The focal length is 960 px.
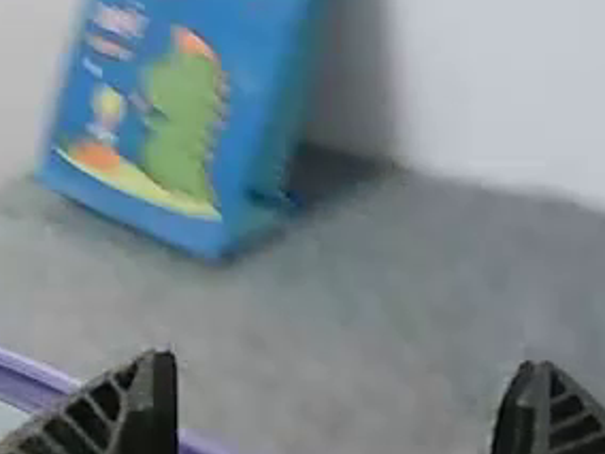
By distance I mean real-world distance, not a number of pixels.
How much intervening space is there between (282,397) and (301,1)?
8.91 inches

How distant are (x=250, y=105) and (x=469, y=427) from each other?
0.232 m

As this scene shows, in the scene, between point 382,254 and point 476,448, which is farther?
point 382,254

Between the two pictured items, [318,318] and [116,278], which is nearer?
[318,318]

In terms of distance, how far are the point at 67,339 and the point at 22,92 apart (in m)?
0.479

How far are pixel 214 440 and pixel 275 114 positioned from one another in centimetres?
20.0

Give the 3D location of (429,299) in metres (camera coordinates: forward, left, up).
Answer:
(0.505, -0.066, -0.038)

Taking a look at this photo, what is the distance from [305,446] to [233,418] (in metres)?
0.042

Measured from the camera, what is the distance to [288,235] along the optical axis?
58.5cm

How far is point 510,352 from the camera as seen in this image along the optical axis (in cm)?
45.9

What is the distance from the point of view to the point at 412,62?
1.954 ft

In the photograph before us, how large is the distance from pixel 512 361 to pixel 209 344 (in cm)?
15.4

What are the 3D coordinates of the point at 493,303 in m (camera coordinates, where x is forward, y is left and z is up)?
(0.494, -0.097, -0.039)

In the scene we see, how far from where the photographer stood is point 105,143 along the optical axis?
2.073 ft

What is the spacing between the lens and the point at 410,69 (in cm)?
59.7

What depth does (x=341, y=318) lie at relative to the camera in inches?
19.86

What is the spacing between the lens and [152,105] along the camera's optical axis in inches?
23.93

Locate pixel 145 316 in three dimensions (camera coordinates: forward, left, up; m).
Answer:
(0.535, 0.088, -0.050)

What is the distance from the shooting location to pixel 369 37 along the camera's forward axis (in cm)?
60.6

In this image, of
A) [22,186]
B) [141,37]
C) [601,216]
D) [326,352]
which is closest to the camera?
[326,352]

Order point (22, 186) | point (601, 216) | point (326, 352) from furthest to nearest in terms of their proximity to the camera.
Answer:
point (22, 186) → point (601, 216) → point (326, 352)

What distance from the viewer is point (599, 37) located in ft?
1.665

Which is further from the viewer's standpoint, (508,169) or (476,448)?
(508,169)
